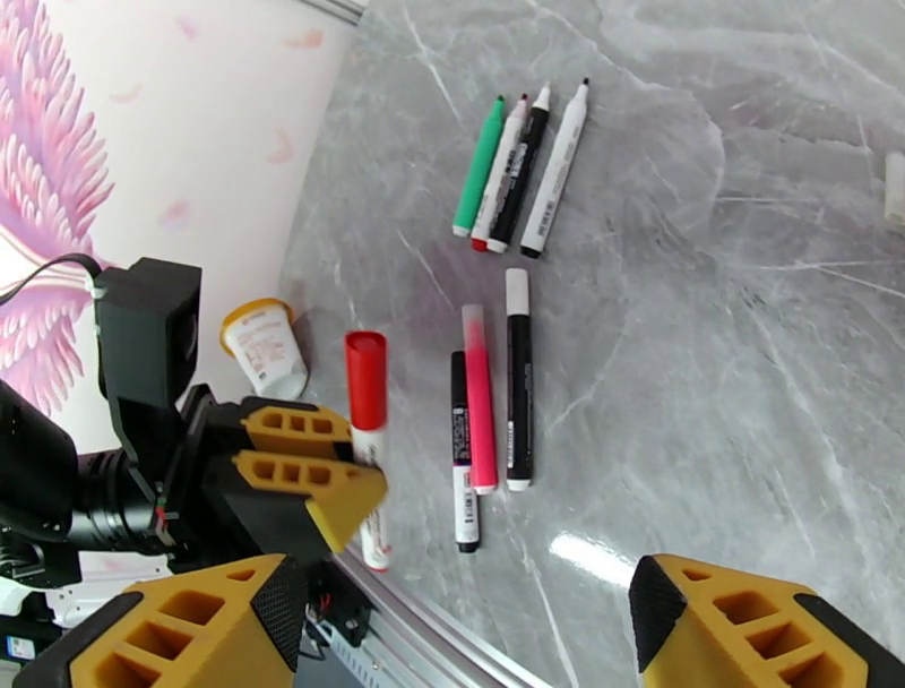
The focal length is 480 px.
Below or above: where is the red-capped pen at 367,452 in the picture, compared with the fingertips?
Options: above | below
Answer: above
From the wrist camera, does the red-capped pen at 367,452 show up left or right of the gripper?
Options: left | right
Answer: left
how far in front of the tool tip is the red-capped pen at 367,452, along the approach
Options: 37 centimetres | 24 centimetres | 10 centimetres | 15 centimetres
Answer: 10 centimetres
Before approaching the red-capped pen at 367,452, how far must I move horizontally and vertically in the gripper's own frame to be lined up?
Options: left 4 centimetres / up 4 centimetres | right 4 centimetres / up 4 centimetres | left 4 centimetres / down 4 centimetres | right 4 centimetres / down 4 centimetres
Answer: left 4 centimetres / down 4 centimetres
